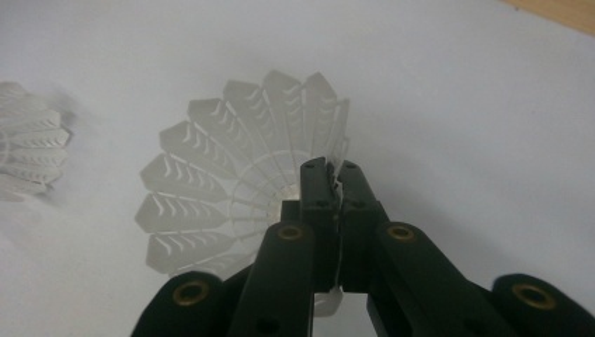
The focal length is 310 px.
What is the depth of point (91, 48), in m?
0.210
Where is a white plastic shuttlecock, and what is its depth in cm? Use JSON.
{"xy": [34, 138], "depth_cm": 17.9}
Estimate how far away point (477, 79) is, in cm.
19.9
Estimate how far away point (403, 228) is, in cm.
7.5
